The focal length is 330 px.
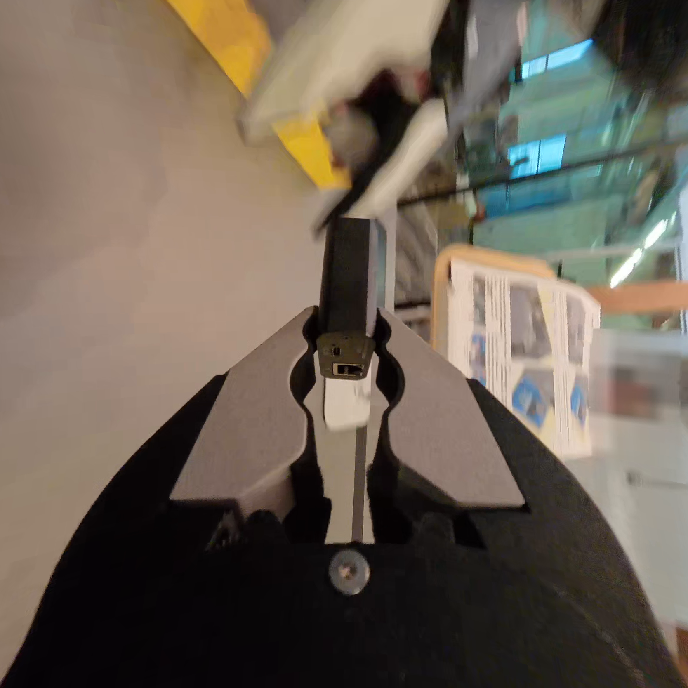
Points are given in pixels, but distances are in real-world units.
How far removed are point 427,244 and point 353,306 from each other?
422.6 cm

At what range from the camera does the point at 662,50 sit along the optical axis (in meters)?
0.118

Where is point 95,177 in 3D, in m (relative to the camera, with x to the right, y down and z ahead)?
(-0.172, -0.115, 0.232)

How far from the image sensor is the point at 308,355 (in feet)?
0.342

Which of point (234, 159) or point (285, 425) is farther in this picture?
point (234, 159)

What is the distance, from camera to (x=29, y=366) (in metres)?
0.198

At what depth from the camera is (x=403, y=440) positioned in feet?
0.246

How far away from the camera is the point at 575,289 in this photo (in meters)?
0.573

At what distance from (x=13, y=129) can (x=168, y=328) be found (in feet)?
0.479

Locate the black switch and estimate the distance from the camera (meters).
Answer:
(345, 265), 0.124 meters

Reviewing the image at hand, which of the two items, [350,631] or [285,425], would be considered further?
[285,425]

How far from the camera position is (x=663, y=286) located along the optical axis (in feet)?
7.269

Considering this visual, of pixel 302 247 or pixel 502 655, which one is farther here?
pixel 302 247

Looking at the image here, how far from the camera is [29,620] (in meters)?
0.195

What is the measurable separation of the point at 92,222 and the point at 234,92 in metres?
0.225

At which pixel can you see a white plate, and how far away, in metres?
(345, 402), 0.546 metres

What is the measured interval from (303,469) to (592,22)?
0.206 metres

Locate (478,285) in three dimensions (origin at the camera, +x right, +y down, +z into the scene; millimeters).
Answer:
(203, -88, 497)

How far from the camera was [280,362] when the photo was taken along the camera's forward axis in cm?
9.9
